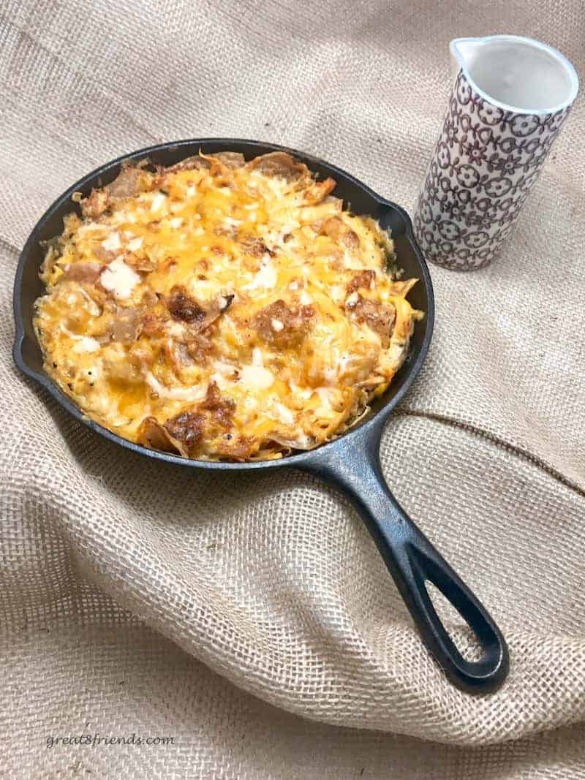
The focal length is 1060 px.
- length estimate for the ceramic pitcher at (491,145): 5.5 inches
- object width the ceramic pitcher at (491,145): 2.4 inches
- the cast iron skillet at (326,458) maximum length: 12.9 inches
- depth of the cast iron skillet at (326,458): 21.0 inches
